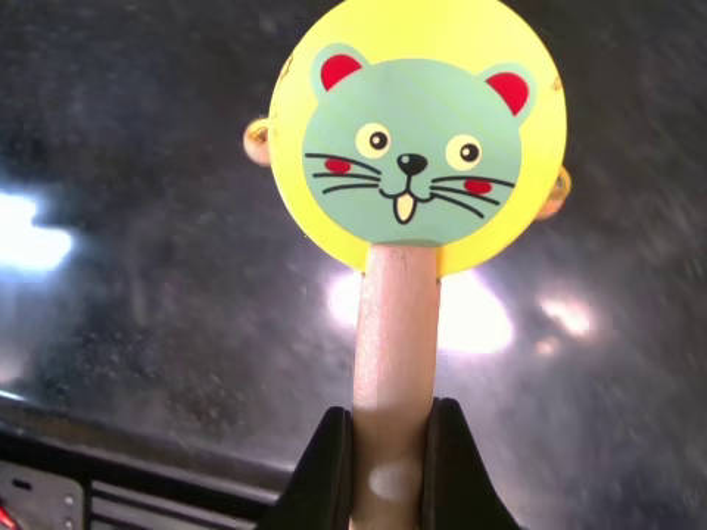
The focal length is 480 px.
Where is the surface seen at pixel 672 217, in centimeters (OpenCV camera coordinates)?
(14.5, -2.2, 22.0)

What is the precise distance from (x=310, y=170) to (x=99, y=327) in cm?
25.1

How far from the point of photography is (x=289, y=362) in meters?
0.27

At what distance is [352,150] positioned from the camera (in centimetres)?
8.0

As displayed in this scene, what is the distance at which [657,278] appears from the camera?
227mm

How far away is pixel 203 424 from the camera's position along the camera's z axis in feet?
0.94

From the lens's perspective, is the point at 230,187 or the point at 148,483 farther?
the point at 148,483

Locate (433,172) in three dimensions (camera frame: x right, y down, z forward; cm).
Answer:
(1.3, -1.5, 8.0)

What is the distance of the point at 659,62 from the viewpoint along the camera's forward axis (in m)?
0.21

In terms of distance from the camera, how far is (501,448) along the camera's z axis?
10.21 inches

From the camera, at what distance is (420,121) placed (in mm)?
78

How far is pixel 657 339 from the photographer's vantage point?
0.765 feet

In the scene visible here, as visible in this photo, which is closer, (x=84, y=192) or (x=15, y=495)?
(x=84, y=192)

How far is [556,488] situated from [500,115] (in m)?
0.25

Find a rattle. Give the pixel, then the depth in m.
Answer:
[416,140], 0.079 m

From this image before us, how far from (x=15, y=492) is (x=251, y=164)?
27.1 centimetres

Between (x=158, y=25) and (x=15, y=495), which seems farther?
(x=15, y=495)

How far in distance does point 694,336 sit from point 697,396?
0.104 feet
